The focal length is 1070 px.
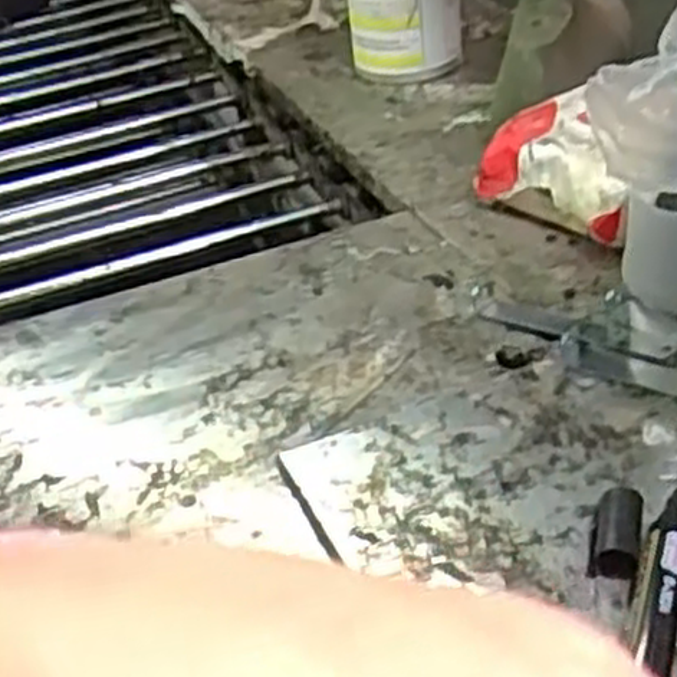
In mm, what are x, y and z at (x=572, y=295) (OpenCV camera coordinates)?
(125, -23, 577)

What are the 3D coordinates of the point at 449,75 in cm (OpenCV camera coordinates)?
(9.0, -21.4, 88.3)

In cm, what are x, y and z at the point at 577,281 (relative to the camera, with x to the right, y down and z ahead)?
(13.0, -3.1, 58.9)

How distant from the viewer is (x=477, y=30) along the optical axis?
38.46 inches

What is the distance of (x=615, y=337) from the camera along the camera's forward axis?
54.4 cm

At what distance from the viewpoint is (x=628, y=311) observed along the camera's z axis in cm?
55.3

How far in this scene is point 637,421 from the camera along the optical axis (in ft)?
1.571

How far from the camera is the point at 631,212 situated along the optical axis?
1.920 feet

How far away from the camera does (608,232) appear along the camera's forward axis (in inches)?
24.08

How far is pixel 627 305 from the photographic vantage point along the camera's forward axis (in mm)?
553

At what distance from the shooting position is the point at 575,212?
612 mm

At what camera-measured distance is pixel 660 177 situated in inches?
14.94
